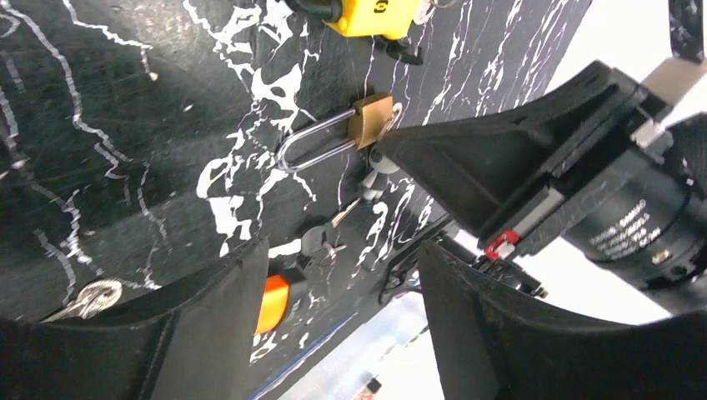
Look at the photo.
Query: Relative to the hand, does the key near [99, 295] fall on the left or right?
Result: Left
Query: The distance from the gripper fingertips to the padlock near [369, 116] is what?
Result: About 9.3 cm
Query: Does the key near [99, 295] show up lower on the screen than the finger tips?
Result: Yes
